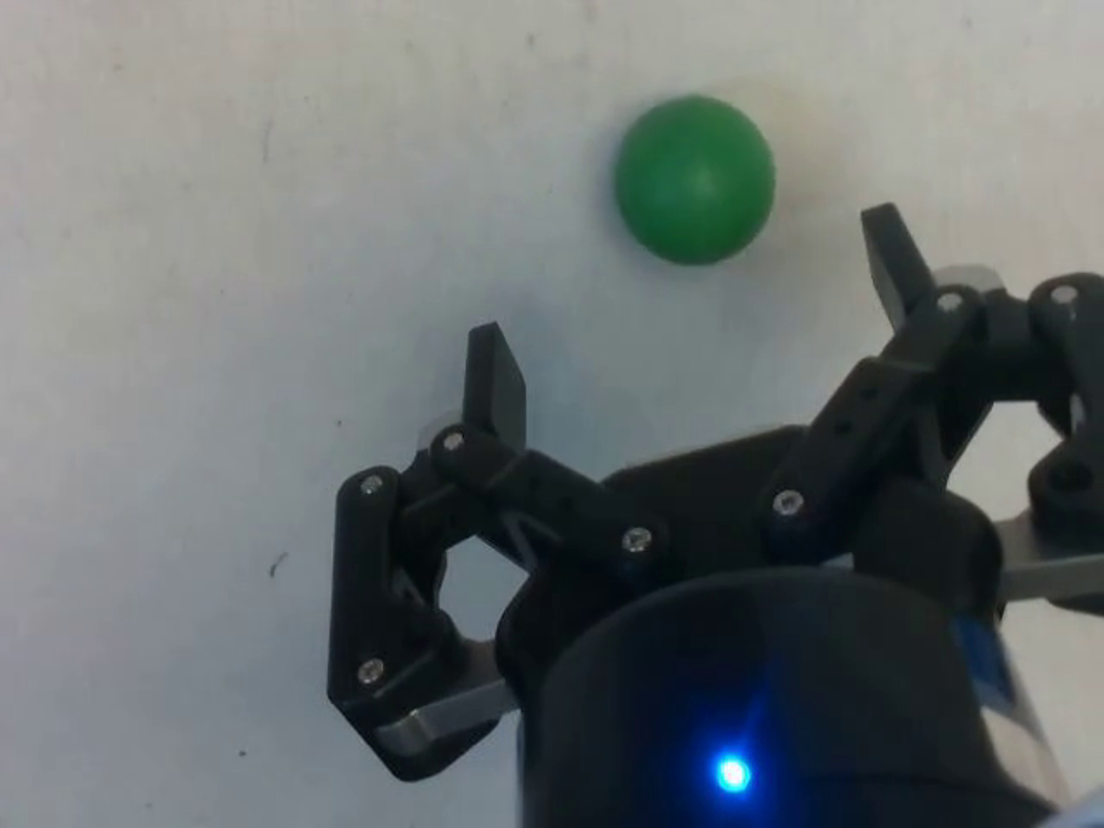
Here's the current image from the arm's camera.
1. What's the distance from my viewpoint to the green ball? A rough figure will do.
11 inches
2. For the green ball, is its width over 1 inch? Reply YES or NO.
YES
